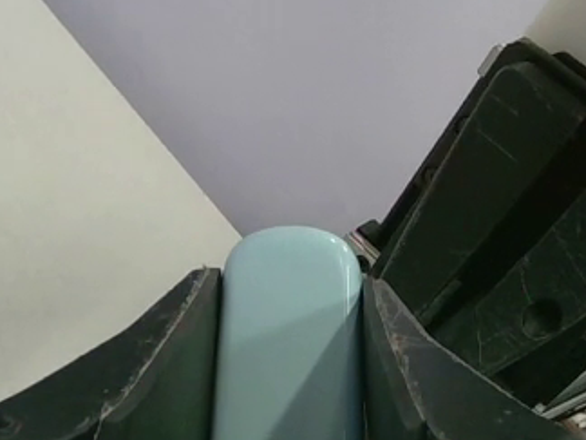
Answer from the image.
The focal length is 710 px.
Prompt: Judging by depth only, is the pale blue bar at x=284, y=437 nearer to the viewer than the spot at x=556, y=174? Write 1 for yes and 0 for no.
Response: 1

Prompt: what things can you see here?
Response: dark gripper fingers, a pale blue rounded object, black scuffed machinery, pale flat surfaces

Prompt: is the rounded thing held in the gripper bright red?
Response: no, it's pale blue

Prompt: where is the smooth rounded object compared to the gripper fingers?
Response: between the two fingers

